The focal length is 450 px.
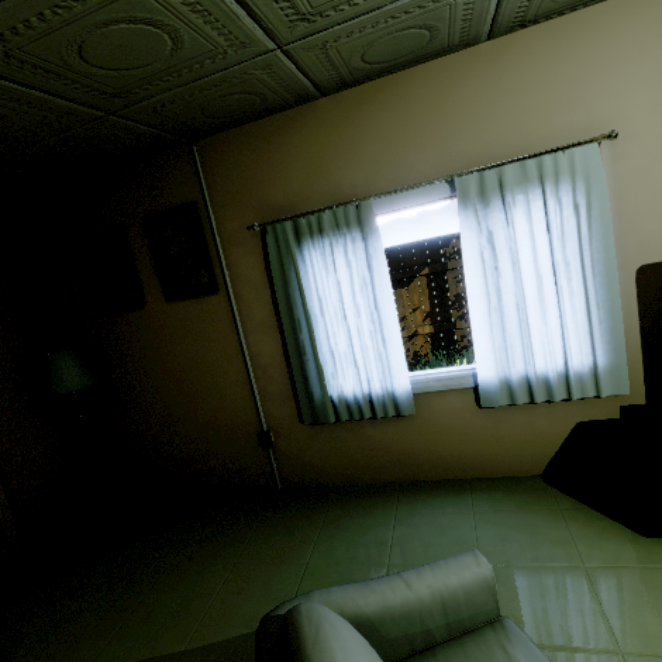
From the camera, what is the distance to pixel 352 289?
3.17 meters

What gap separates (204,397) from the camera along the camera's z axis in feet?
12.2

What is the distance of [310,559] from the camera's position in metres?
2.80

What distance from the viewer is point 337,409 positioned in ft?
11.2

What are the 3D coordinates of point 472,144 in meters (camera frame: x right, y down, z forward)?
(0.86, -1.15, 2.88)

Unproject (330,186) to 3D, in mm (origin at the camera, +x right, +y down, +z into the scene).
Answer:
(-16, -988, 3115)

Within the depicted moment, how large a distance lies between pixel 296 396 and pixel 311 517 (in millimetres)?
894

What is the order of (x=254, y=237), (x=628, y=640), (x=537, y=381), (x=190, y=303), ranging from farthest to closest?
(x=190, y=303) → (x=254, y=237) → (x=537, y=381) → (x=628, y=640)

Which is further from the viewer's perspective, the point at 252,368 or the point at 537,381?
the point at 252,368

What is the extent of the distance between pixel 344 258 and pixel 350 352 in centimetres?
68

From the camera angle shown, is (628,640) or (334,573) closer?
(628,640)

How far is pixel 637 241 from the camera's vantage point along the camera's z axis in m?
2.82

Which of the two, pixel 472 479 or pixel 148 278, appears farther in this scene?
pixel 148 278

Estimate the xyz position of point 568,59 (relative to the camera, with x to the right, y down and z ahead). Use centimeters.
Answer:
(133, -153, 268)

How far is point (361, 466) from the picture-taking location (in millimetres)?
3548

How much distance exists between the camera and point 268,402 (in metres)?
3.60

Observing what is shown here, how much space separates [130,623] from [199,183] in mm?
2917

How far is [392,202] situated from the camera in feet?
9.99

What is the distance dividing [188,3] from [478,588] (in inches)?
90.8

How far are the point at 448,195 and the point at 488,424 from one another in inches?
62.9

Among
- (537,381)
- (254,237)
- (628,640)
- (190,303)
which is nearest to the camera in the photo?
(628,640)

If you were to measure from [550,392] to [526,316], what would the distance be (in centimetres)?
54

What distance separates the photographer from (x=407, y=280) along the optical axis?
7923mm
